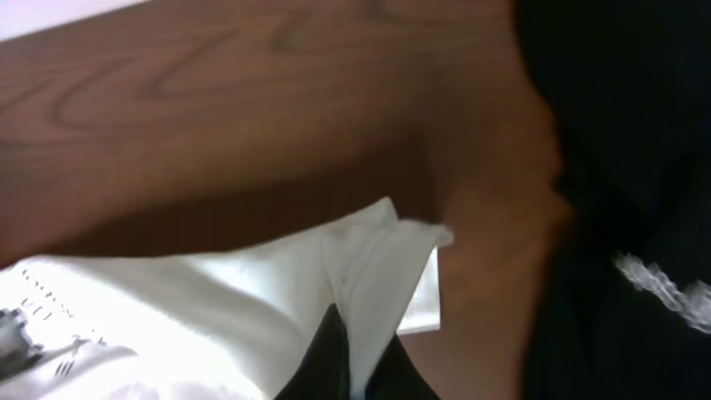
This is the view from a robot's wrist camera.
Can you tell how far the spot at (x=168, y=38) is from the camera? 36.3 cm
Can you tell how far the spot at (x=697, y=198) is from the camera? 20.9 cm
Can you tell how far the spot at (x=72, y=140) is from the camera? 35.5 cm
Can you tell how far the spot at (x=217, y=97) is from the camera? 34.1 cm
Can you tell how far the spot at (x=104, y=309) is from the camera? 26.7 cm
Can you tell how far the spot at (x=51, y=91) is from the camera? 37.1 cm
